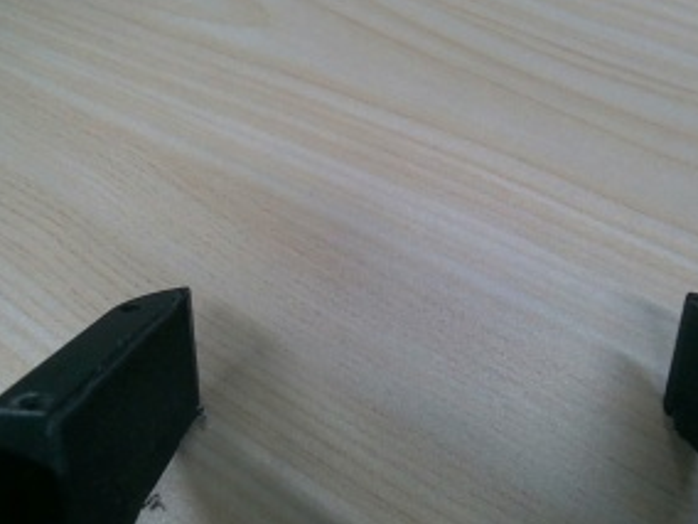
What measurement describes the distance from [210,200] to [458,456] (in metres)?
0.078

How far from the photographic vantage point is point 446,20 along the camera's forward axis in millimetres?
154

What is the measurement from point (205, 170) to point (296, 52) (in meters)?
0.045

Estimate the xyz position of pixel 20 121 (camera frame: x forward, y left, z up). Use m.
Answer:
(0.139, 0.082, 0.035)

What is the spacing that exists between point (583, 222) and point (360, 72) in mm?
70

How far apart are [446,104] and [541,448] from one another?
0.087 meters

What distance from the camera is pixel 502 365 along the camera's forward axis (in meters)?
0.105

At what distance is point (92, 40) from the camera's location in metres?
0.153

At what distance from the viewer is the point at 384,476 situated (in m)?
0.096

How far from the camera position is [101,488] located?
6.2 centimetres

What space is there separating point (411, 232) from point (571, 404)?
49 millimetres

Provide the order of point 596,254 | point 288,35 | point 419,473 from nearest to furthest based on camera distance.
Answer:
point 419,473 < point 596,254 < point 288,35

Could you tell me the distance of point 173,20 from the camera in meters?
0.156

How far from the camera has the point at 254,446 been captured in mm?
99

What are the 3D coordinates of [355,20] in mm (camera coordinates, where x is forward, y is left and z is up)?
(154, -2, 69)

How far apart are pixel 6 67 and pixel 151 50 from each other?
0.125ft

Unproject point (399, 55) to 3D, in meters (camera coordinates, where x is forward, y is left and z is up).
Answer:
(0.147, -0.014, 0.057)

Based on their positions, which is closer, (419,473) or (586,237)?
(419,473)

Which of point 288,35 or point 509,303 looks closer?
point 509,303

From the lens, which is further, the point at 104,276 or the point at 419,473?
the point at 104,276

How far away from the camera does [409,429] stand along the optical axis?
100mm

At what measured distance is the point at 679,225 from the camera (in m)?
0.119

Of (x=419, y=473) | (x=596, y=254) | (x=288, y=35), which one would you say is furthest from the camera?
(x=288, y=35)
